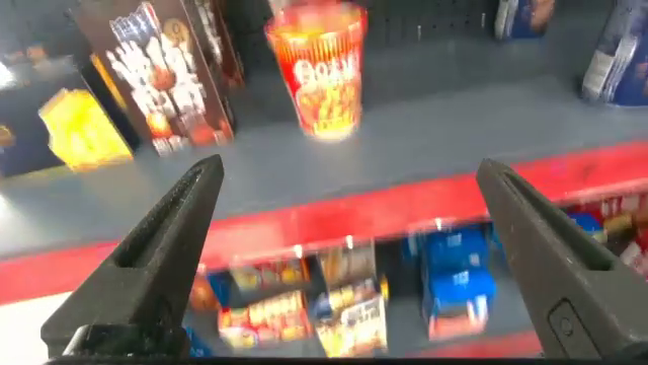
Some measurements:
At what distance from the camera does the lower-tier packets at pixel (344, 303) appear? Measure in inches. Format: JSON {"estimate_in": 19.1}
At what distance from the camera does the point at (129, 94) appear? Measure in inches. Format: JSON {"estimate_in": 12.2}
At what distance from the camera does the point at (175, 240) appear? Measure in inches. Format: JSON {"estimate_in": 3.3}
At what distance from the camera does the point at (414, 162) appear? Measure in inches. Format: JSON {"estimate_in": 12.0}
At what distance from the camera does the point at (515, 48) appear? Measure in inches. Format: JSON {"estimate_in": 17.6}
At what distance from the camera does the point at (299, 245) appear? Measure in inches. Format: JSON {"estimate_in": 11.5}
